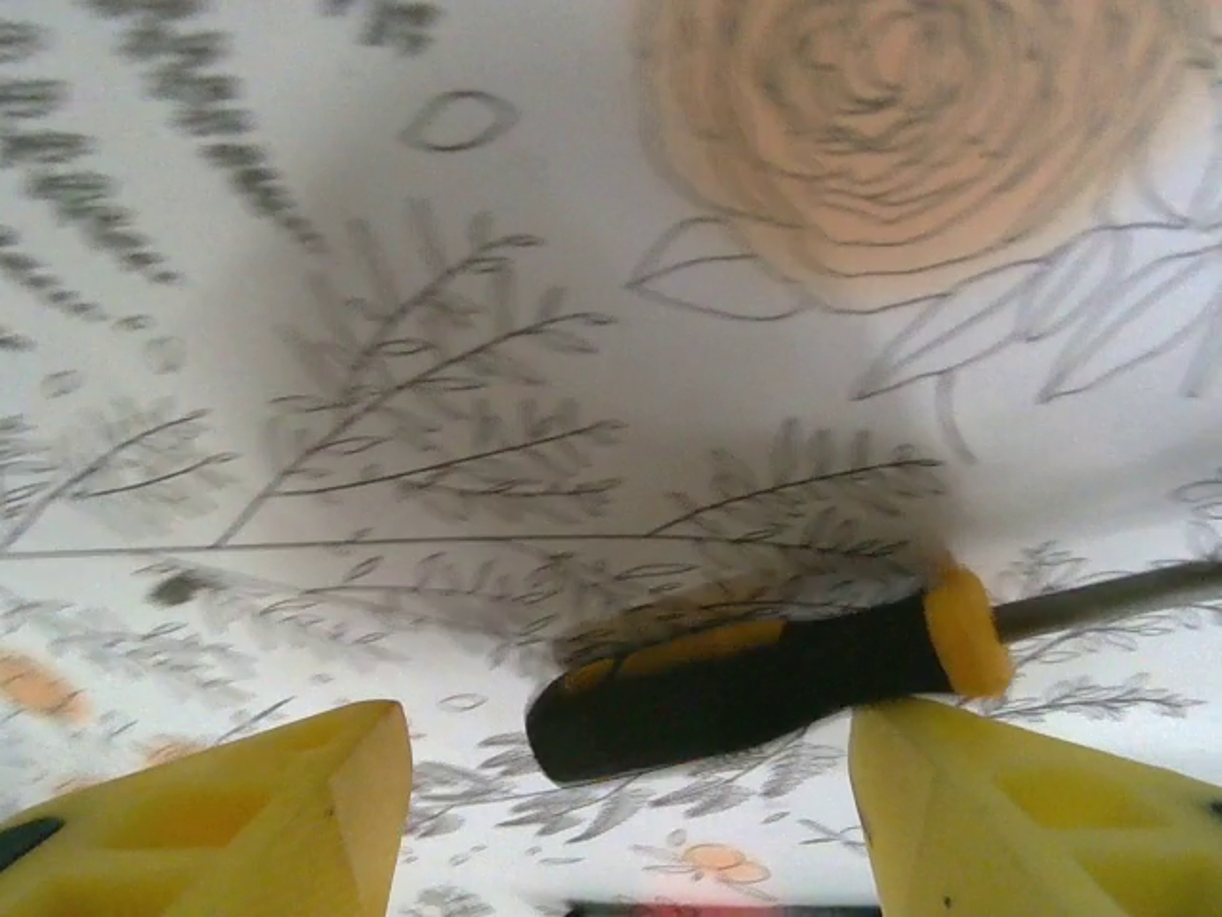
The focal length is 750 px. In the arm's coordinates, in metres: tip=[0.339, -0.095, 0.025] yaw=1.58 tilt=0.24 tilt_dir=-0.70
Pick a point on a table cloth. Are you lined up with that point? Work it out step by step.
Table cloth: pixel (571, 228)
Where the gripper would land: (638, 691)
Gap right in the image ≈ -0.006 m
Gap up in the image ≈ 0.060 m
Image right, in the arm's axes = (cos(yaw), sin(yaw)) = (cos(1.58), sin(1.58)) = (-0.009, 1.000)
Image up, in the arm's axes = (-sin(yaw), cos(yaw)) = (-1.000, -0.009)
Move = gap right × image right + gap up × image up = -0.006 × (-0.009, 1.000) + 0.060 × (-1.000, -0.009) = (-0.060, -0.007) m
Target = tip + move = (0.339, -0.095) + (-0.060, -0.007) = (0.279, -0.102) m
Distance to move = √((-0.060)² + (-0.007)²) = 0.060 m
Lined up (within 0.02 m)? 0.060 ≥ 0.02, so no
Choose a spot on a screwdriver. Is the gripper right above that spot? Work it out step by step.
Screwdriver: pixel (764, 667)
Where the gripper would land: (638, 691)
Gap right in the image ≈ 0.016 m
Gap up in the image ≈ 0.007 m
Image right, in the arm's axes = (cos(yaw), sin(yaw)) = (cos(1.58), sin(1.58)) = (-0.009, 1.000)
Image up, in the arm's axes = (-sin(yaw), cos(yaw)) = (-1.000, -0.009)
Move = gap right × image right + gap up × image up = 0.016 × (-0.009, 1.000) + 0.007 × (-1.000, -0.009) = (-0.007, 0.016) m
Target = tip + move = (0.339, -0.095) + (-0.007, 0.016) = (0.332, -0.079) m
Distance to move = √((-0.007)² + 0.016²) = 0.017 m
Lined up (within 0.02 m)? 0.017 < 0.02, so yes
